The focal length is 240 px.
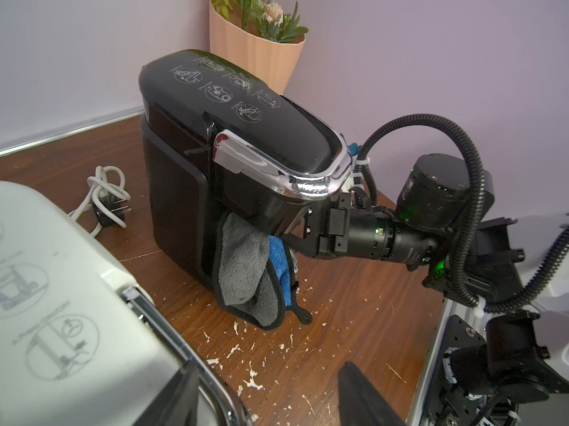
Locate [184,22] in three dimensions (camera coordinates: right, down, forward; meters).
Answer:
(-0.212, -0.373, 0.504)

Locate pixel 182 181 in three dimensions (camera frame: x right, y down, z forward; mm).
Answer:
(-107, -30, 241)

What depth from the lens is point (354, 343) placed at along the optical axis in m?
0.374

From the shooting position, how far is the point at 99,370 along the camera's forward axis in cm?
7.4

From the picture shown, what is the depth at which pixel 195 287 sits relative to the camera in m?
0.337

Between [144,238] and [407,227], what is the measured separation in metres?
0.360

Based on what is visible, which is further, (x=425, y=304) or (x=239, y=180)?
(x=425, y=304)

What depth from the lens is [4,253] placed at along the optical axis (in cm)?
8.6

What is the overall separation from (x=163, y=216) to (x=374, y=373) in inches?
14.60

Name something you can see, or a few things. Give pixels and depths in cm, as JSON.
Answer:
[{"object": "grey-and-blue cloth", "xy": [241, 266], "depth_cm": 24.2}]

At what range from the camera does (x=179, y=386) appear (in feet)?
0.235

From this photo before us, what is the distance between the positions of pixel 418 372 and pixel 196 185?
1.405 feet

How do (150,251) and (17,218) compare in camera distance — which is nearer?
(17,218)

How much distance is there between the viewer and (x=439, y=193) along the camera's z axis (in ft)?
0.761

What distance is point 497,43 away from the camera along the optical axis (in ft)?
1.443

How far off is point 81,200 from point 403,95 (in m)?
0.637

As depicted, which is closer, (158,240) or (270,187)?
(270,187)

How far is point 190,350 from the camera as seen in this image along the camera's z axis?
92 mm
